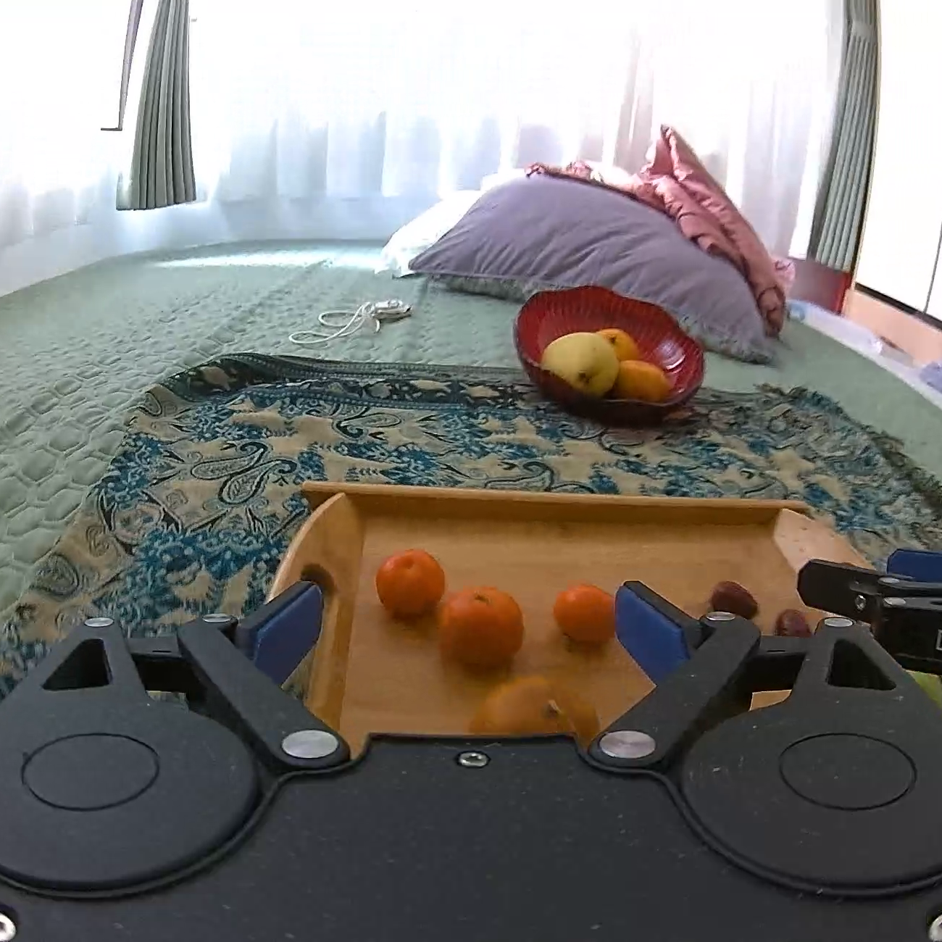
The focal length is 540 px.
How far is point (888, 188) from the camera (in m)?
1.149
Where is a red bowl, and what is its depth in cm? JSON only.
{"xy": [553, 315], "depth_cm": 61.2}
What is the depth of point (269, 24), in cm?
114.0
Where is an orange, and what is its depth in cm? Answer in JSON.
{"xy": [411, 580], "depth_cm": 26.6}
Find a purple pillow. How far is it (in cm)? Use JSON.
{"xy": [537, 233], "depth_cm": 93.2}
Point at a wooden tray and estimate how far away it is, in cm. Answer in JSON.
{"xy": [380, 675], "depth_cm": 23.9}
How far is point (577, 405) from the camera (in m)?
0.530
